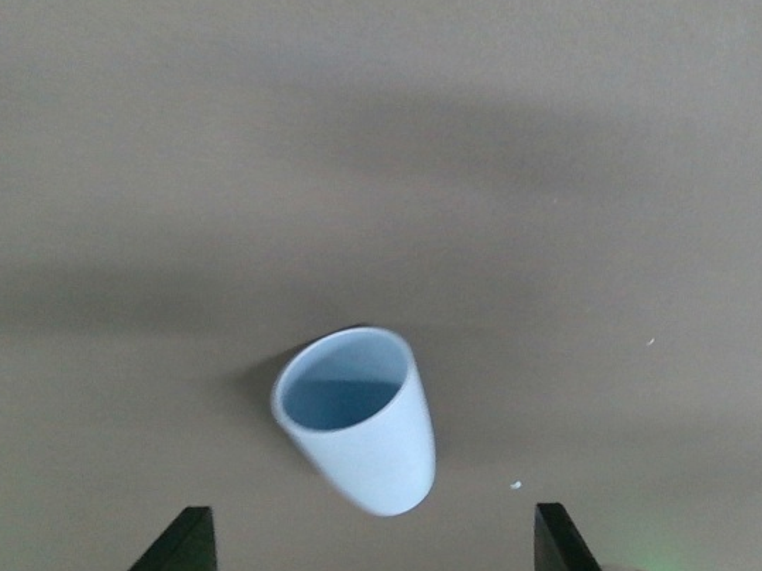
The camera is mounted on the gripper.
For the cup, what's the left/right correction for the gripper? Reply in plain English.
Answer: Close to 31 millimetres left.
Suppose you drive the end effector forward by 120 millimetres. Would you still come up short of the cup? Answer yes or no.
Answer: yes
